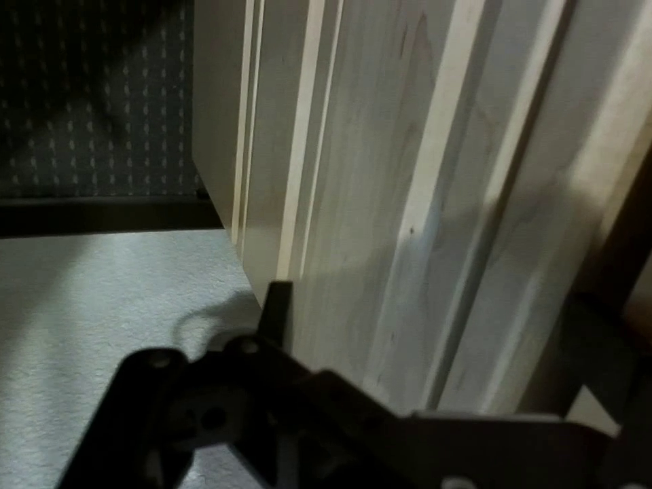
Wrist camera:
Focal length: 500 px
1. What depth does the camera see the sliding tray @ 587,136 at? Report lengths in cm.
About 12.6 centimeters.
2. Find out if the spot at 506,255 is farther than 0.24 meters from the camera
No.
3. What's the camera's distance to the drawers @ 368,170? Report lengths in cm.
About 23.6 centimeters.
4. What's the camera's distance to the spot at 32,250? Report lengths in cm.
About 69.4 centimeters.
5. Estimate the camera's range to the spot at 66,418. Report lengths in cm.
About 45.9 centimeters.
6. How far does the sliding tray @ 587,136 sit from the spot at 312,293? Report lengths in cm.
About 21.3 centimeters.
